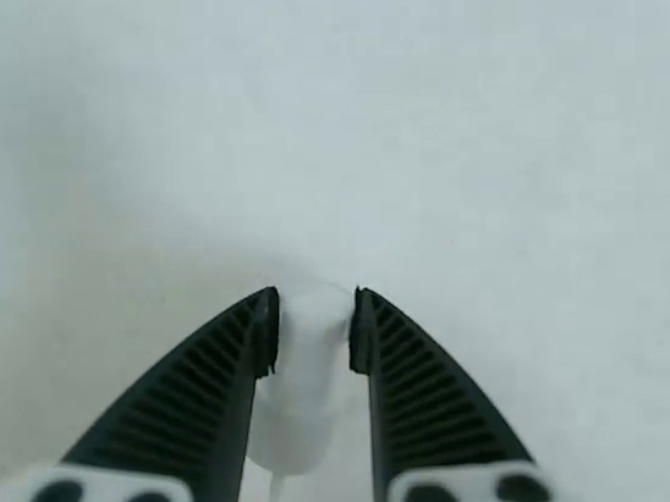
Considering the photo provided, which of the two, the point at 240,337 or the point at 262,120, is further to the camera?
the point at 262,120

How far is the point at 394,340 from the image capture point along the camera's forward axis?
11.7 cm

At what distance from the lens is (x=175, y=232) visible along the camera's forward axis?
0.552 ft

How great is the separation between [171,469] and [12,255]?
12.6 cm

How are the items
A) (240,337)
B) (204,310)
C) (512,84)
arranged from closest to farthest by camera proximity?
(240,337) < (512,84) < (204,310)

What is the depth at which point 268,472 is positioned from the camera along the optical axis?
0.623 ft

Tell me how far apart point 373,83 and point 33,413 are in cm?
16.1

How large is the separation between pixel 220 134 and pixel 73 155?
46mm

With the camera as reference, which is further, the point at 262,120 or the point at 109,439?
the point at 262,120

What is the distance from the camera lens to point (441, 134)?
15.0cm

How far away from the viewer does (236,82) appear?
153 millimetres

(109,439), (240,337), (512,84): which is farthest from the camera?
(512,84)

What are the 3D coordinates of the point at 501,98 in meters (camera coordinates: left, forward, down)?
(-0.044, 0.146, -0.040)

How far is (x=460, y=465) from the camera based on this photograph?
0.084 metres

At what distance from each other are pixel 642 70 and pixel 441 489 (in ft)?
0.387

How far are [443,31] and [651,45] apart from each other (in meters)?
0.051

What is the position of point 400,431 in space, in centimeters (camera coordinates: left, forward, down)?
(-1.1, 9.3, 3.0)

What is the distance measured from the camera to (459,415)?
9.5 cm

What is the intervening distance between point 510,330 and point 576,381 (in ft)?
0.085

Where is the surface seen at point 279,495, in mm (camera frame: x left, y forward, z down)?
(19, 192, 85)

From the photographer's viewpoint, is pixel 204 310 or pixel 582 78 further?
pixel 204 310

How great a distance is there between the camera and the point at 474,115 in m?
0.148

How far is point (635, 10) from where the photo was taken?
0.136 metres
